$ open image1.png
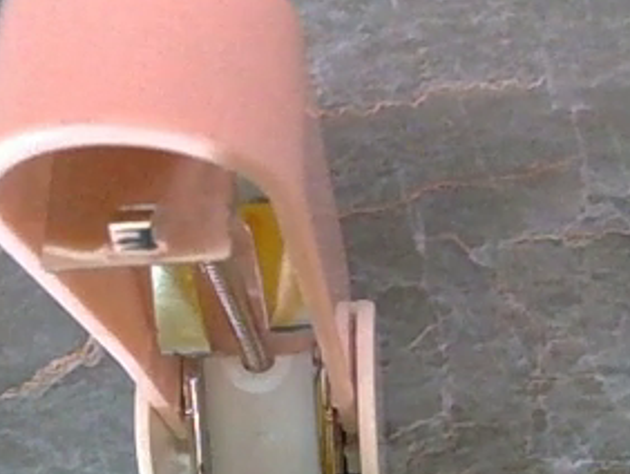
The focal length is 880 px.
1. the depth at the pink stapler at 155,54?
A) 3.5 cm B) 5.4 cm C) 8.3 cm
B) 5.4 cm
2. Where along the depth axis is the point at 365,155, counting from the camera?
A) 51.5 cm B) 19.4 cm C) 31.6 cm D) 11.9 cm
D) 11.9 cm
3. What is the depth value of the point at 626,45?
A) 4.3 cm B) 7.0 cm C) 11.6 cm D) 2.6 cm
C) 11.6 cm
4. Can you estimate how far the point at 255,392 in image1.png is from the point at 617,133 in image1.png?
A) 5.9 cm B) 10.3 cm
A) 5.9 cm
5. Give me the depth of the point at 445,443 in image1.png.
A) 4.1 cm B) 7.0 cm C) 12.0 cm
C) 12.0 cm
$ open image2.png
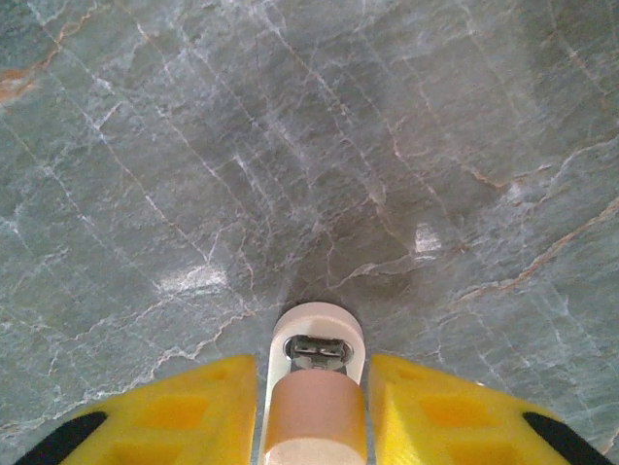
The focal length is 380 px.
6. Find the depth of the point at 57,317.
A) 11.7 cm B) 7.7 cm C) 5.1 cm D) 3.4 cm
A) 11.7 cm
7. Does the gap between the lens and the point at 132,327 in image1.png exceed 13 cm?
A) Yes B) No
B) No
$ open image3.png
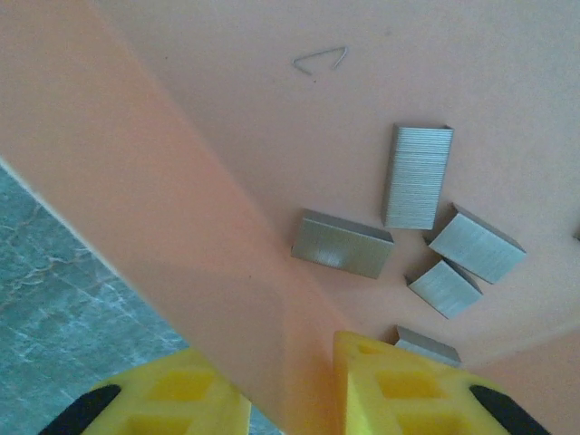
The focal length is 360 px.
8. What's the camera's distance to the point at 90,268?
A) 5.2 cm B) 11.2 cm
B) 11.2 cm
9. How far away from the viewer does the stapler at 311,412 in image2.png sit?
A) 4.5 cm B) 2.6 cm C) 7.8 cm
C) 7.8 cm
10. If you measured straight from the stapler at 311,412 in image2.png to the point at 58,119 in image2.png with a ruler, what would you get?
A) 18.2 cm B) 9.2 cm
B) 9.2 cm
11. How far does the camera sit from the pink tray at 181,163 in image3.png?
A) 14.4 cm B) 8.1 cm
B) 8.1 cm
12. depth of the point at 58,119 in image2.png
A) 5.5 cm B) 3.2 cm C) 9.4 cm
C) 9.4 cm
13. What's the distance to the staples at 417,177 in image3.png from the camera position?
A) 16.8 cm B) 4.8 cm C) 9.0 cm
C) 9.0 cm
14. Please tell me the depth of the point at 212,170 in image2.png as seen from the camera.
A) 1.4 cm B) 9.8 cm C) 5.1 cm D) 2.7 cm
B) 9.8 cm
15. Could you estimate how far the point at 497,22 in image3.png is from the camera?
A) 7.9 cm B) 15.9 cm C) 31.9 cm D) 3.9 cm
A) 7.9 cm
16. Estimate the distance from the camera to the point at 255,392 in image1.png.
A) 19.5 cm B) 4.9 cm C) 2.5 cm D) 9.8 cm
D) 9.8 cm
